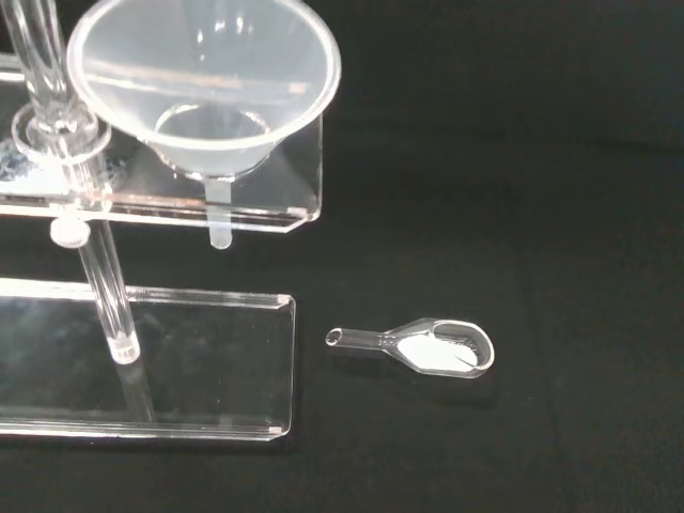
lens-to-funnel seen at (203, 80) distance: 25 centimetres
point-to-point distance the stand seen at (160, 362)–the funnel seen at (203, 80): 20 centimetres
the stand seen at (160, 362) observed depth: 39 centimetres
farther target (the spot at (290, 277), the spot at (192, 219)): the spot at (290, 277)
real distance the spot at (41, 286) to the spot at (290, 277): 16 centimetres
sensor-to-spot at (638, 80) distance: 64 centimetres
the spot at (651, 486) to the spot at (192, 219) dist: 32 centimetres
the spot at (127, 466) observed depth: 35 centimetres
